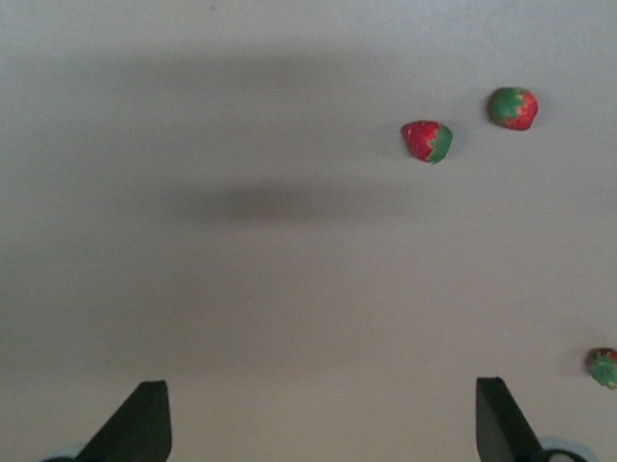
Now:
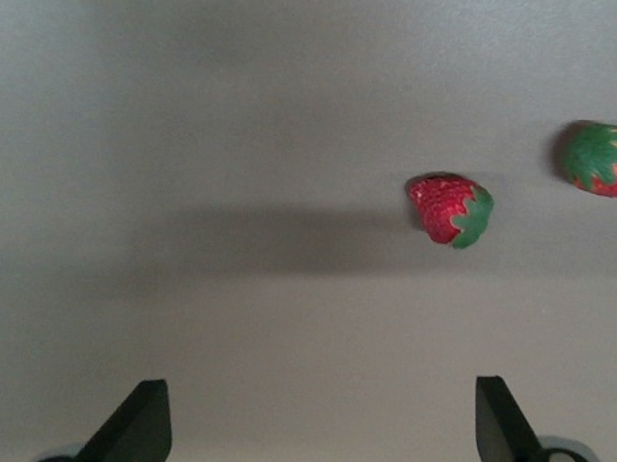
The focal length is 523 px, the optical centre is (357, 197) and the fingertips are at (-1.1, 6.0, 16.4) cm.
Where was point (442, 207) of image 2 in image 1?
[422, 136]
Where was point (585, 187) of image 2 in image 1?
[503, 124]
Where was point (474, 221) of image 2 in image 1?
[441, 144]
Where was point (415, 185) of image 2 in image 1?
[406, 127]
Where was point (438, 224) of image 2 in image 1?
[420, 146]
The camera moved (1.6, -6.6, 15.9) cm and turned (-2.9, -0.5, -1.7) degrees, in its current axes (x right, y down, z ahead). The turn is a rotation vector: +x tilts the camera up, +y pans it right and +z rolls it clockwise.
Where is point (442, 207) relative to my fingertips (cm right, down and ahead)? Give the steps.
Match in image 1: (422, 136)
Lens distortion: small
With the camera's turn undone = (422, 136) rotated by (2.9, 0.5, 1.7) degrees = (429, 111)
Parallax in y = 111 - 207 = -96 px
Pixels from centre = 111 - 197 = -86 px
Depth = (focal length * move down - pixels from centre * move ahead) / parallax = (523 * (-6.6) - (-86) * 15.9) / (-96) = (-3451.8 - (-1367.4)) / (-96) = -2084.4 / (-96) = 21.7 cm
Right of the camera = (x - centre x) * depth / focal length = (442 - 357) * 21.7 / 523 = 3.5 cm
Down from the camera = (y - centre y) * depth / focal length = (207 - 197) * 21.7 / 523 = 0.4 cm
From the fingertips = (right, down, depth) - fingertips = (3.5, 0.4, 21.7) - (-1.1, 6.0, 16.4) = (4.6, -5.6, 5.3) cm
Would closing now pinch that exact spot? no
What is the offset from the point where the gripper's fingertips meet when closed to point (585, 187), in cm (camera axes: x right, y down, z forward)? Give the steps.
Match in image 1: (503, 124)
Lens distortion: small
With the camera's turn undone = (503, 124) rotated by (2.9, 0.5, 1.7) degrees = (512, 101)
Parallax in y = 101 - 187 = -86 px
Pixels from centre = 101 - 197 = -96 px
Depth = (focal length * move down - pixels from centre * move ahead) / parallax = (523 * (-6.6) - (-96) * 15.9) / (-86) = (-3451.8 - (-1526.4)) / (-86) = -1925.4 / (-86) = 22.4 cm
Right of the camera = (x - centre x) * depth / focal length = (585 - 357) * 22.4 / 523 = 9.8 cm
Down from the camera = (y - centre y) * depth / focal length = (187 - 197) * 22.4 / 523 = -0.4 cm
From the fingertips = (right, down, depth) - fingertips = (9.8, -0.4, 22.4) - (-1.1, 6.0, 16.4) = (10.9, -6.4, 6.0) cm
Would closing now pinch that exact spot? no
